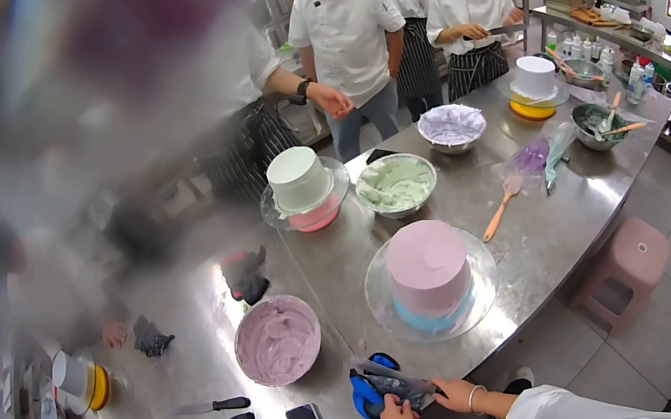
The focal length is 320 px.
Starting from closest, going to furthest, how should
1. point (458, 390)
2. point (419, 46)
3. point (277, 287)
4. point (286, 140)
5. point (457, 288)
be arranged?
point (458, 390) < point (457, 288) < point (277, 287) < point (286, 140) < point (419, 46)

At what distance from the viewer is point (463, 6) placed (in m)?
1.05

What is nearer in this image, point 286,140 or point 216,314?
point 216,314

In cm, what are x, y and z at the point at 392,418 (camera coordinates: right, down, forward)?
(9.2, 40.4, 50.2)

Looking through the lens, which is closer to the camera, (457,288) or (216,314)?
(457,288)

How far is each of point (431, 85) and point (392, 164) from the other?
5.235 feet

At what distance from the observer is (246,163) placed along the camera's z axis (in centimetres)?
112.2

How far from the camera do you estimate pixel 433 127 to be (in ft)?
3.49

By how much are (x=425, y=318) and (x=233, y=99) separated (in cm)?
89.3

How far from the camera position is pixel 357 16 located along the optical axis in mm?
1313

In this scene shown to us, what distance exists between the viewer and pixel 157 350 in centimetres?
83.3

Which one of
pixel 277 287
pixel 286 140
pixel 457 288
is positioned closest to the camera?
pixel 457 288

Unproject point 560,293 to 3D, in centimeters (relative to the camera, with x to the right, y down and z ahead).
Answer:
(107.1, 43.2, 120.0)

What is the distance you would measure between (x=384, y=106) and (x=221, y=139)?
3.305 ft

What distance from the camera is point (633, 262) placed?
859 mm

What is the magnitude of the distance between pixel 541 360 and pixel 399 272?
1.16 meters

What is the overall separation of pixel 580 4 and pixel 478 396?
2.88m

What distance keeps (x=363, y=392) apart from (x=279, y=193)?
57.8 cm

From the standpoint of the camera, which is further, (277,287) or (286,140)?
(286,140)

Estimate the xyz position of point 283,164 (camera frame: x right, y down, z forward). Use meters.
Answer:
(-0.153, -0.128, 0.898)

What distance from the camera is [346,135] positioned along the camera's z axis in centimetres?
185.2

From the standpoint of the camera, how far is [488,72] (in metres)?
1.24

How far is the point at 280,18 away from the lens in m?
3.16
